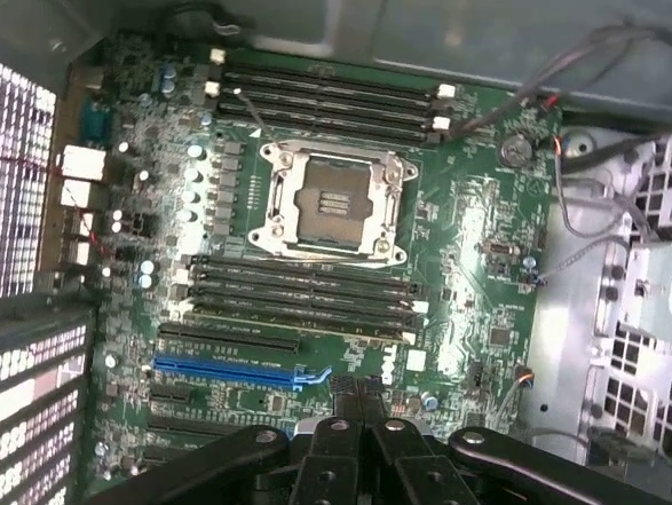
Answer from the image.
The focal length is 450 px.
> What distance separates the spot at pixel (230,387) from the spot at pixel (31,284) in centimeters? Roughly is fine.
13 cm
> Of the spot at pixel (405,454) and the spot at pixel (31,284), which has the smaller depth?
the spot at pixel (405,454)
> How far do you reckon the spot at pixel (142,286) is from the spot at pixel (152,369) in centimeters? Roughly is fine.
6 cm
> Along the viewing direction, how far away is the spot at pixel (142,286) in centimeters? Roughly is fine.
28 cm
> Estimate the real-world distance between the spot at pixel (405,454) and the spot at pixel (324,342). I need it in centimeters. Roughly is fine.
20 cm
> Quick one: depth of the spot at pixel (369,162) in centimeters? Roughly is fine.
29 cm
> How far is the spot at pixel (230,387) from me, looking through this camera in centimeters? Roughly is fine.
29 cm
